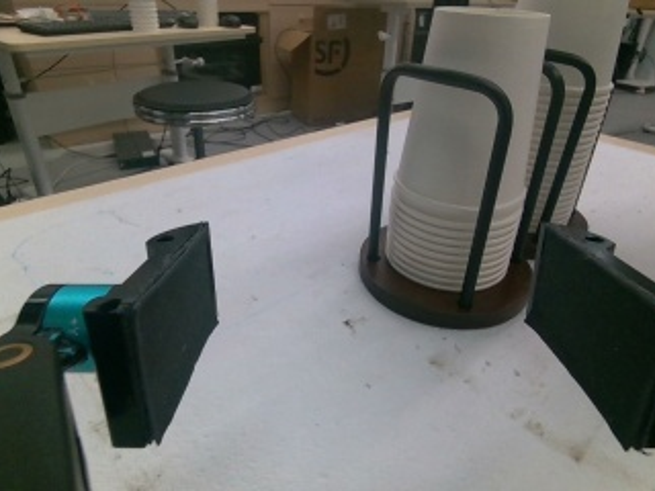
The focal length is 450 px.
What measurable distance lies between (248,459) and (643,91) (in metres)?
4.813

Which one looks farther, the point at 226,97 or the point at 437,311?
the point at 226,97

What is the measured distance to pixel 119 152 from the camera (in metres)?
2.101

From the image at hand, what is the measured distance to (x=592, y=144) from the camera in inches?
11.54

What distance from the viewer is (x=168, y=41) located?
136.0 centimetres

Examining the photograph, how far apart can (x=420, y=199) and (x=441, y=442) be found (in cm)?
11.8

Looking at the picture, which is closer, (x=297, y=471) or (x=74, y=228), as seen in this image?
(x=297, y=471)

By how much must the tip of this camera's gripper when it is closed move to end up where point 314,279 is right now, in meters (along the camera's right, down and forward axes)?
(-0.019, 0.014, 0.167)

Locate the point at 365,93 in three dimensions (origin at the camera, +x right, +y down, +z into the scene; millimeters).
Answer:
(233, -935, 2719)

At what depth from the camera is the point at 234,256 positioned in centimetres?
29.9

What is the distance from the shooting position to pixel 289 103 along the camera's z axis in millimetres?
2911

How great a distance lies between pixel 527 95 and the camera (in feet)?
0.687

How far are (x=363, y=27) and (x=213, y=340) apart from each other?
2.631 m

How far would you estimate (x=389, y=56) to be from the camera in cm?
223.1

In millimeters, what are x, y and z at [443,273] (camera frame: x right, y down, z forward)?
(64, 15, 247)

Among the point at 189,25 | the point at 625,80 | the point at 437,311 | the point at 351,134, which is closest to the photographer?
the point at 437,311

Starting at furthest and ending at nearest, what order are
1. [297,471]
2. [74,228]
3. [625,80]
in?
[625,80], [74,228], [297,471]

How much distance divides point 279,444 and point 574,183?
0.256 meters

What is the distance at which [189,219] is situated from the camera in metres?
0.341

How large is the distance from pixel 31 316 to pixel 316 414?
140 mm

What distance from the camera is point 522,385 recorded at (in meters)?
0.210

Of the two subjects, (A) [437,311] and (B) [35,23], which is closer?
(A) [437,311]

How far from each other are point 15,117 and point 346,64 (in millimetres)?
1721

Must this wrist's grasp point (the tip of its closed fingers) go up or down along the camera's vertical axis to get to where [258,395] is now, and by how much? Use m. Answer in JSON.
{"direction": "down", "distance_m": 0.061}

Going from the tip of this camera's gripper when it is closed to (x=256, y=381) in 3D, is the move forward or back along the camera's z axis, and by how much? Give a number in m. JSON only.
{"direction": "forward", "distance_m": 0.095}

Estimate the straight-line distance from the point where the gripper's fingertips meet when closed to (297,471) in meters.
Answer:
0.101

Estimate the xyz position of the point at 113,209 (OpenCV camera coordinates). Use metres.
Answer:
(-0.168, -0.028, 0.352)
